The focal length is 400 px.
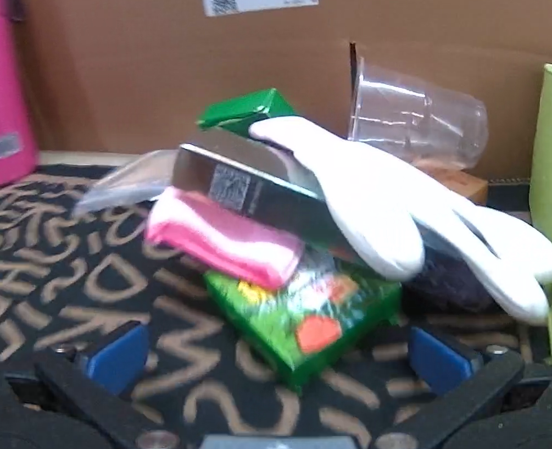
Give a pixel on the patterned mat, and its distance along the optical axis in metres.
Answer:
(17, 254), 0.238 metres

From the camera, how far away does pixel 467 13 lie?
0.665ft

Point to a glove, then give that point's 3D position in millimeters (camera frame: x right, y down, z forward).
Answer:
(391, 199), at (43, -10, 149)

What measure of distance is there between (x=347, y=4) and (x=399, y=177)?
13.0 cm

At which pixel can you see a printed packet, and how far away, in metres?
[308, 325], 0.151 metres

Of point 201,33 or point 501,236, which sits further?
point 201,33

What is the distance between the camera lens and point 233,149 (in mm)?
172

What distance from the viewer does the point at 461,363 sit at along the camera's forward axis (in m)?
0.09

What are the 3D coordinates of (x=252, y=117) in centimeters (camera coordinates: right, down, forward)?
(-1.4, -6.2, 23.2)

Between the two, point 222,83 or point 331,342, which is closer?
point 331,342

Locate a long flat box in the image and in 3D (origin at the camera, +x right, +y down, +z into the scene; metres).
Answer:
(254, 193), at (-0.009, -0.012, 0.165)

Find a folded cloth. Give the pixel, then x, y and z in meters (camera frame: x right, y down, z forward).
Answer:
[226, 237], at (-0.021, 0.006, 0.172)

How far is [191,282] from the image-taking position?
206mm

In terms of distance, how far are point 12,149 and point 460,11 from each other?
37.7 cm

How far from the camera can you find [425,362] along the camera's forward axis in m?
0.11

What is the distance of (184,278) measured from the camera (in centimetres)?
20.8

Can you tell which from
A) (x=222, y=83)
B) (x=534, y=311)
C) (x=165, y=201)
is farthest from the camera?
(x=222, y=83)

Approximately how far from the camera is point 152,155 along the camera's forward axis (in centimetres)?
31.8

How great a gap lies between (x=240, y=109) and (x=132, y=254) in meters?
0.11

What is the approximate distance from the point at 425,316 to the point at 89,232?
21.0cm

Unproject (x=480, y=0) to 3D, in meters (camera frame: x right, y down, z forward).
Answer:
(0.122, -0.133, 0.195)

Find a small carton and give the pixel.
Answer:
(248, 108)

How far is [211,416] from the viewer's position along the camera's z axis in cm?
14.2
